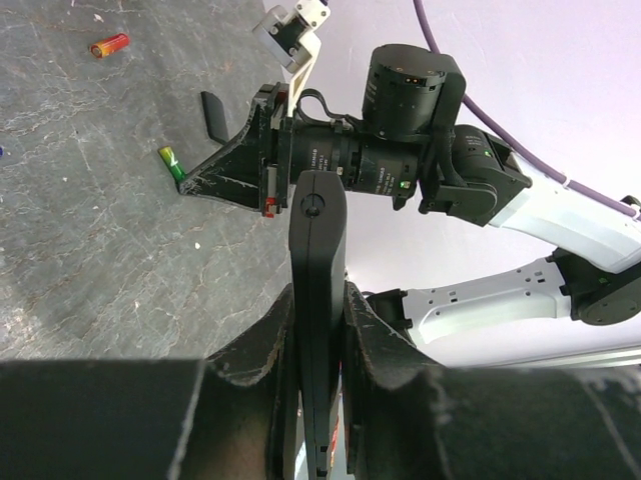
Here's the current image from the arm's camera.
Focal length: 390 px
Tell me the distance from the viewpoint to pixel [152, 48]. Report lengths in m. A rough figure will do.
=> 0.38
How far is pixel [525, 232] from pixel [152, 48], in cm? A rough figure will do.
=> 40
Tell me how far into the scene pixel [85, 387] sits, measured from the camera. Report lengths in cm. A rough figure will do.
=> 3
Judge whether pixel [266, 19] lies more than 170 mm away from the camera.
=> yes
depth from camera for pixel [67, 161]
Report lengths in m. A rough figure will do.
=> 0.25
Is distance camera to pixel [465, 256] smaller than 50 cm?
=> no
